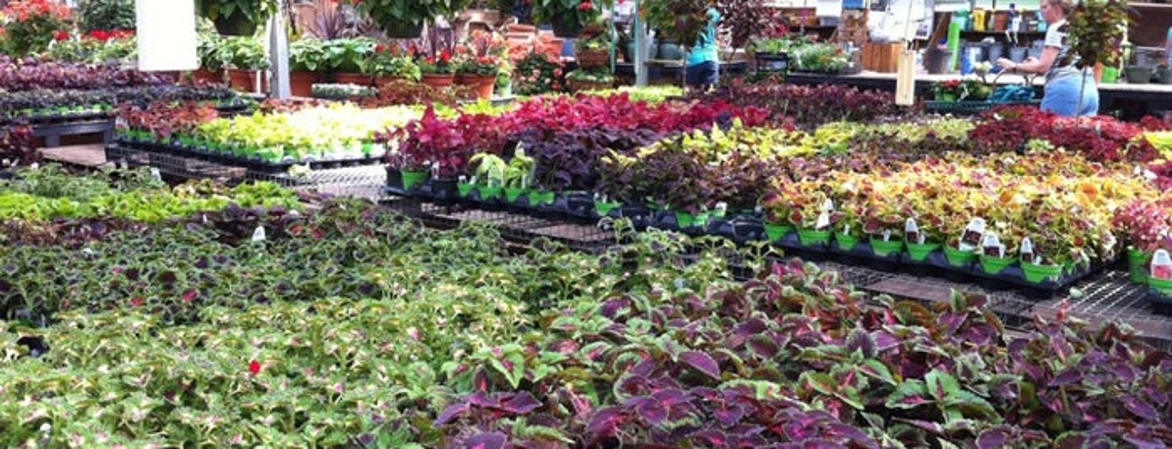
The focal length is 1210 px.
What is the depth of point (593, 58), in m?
12.773
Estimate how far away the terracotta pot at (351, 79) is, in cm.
1107.8
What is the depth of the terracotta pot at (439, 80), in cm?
1100.4
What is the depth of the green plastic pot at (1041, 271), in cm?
366.4
